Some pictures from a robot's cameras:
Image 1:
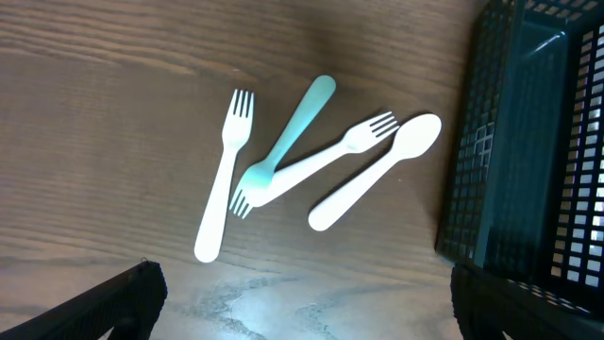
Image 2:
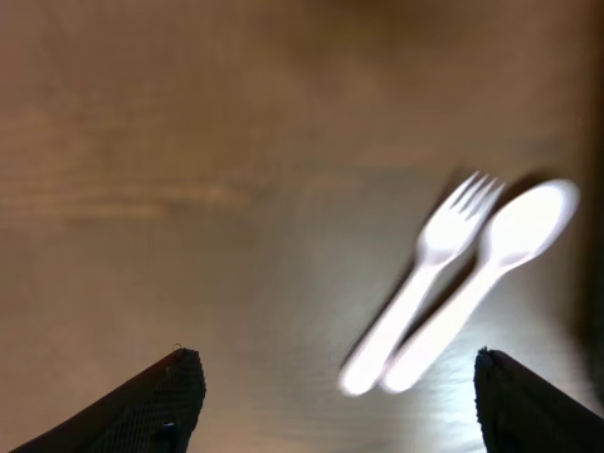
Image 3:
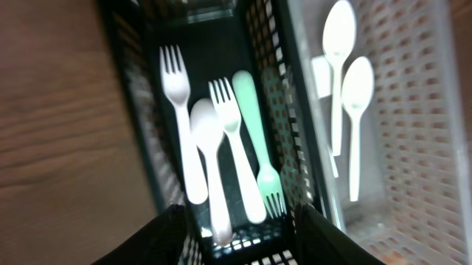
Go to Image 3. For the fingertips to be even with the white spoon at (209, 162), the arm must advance 5.5in.
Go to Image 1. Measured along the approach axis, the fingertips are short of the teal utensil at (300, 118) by 8.6in.
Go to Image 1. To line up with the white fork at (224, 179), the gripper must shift left.
